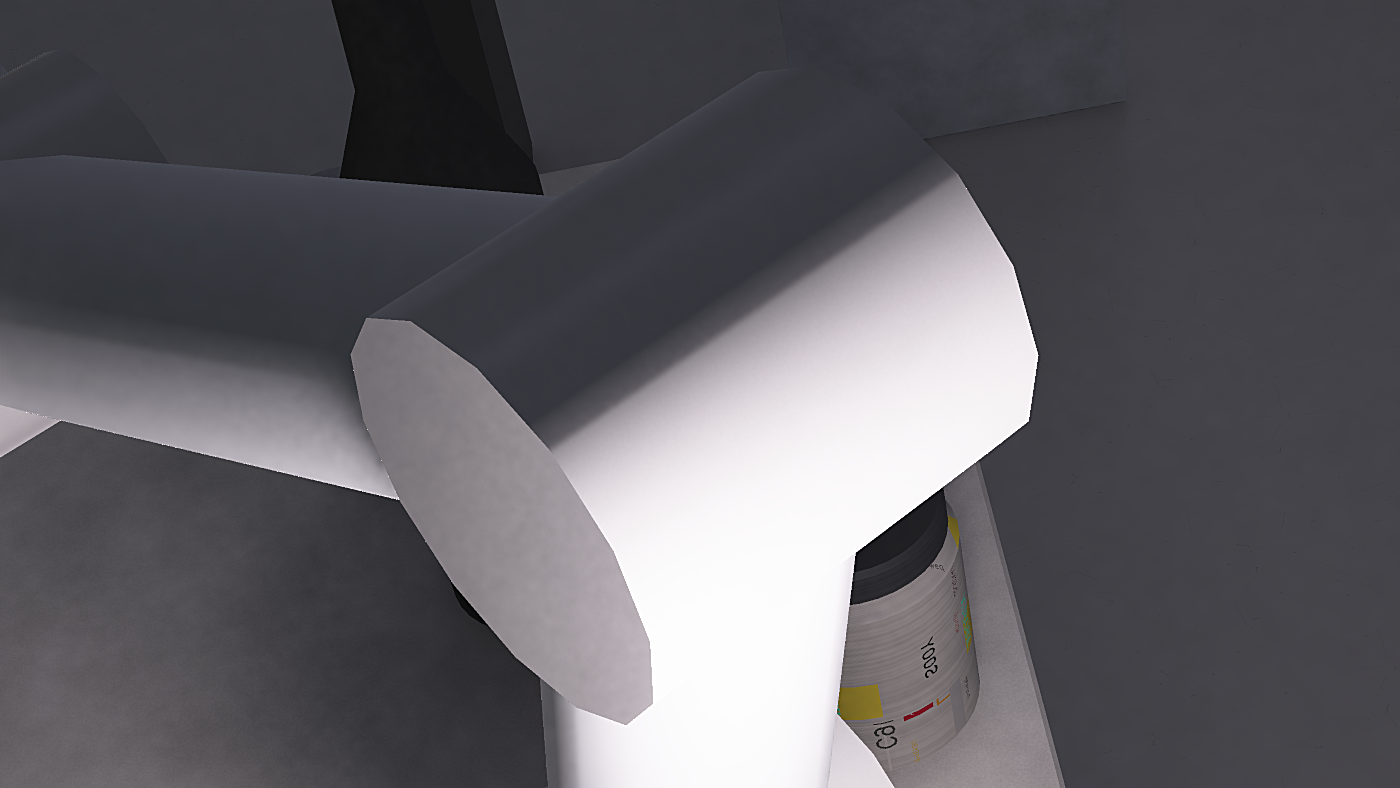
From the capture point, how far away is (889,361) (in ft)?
1.476

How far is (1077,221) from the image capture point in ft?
8.573

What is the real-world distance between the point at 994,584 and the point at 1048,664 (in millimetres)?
1232

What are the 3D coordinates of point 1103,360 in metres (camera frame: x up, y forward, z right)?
(0.034, 2.436, 0.405)

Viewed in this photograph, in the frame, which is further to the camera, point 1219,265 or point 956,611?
point 1219,265

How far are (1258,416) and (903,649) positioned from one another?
1.577 m

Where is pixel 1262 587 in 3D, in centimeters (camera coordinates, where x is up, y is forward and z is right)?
(-17.3, 216.9, 50.3)

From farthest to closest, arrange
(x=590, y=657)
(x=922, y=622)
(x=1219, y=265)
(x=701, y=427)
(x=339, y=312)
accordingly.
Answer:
1. (x=1219, y=265)
2. (x=922, y=622)
3. (x=339, y=312)
4. (x=590, y=657)
5. (x=701, y=427)

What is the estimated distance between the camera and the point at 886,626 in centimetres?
82.3

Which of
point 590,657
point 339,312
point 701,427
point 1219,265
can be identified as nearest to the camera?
point 701,427

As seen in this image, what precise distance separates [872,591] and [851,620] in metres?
0.013

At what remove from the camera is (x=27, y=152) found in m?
0.655

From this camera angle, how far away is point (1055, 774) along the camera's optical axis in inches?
33.95

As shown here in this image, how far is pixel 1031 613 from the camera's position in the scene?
2193mm

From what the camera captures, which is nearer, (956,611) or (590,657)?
(590,657)

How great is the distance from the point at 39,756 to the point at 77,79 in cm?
37.6

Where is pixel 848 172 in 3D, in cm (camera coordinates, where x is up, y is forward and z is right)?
(4.2, 45.7, 2.8)

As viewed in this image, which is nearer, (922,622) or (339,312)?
(339,312)

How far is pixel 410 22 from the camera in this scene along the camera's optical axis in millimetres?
810

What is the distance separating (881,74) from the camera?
2709 mm

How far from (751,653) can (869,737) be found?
366mm

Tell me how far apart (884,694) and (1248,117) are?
1.982 metres

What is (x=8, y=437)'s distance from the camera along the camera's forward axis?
66.9 centimetres
